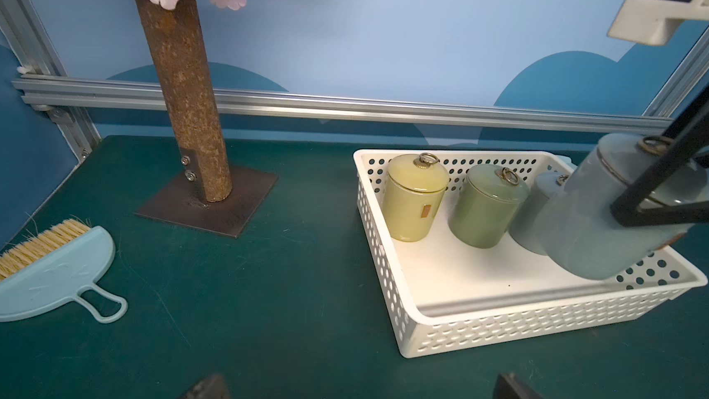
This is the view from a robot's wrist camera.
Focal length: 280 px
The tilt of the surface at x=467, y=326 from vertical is 4°.
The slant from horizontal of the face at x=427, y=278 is 1°.
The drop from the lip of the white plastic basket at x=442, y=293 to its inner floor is 0.080 m.
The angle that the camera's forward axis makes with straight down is 51°.
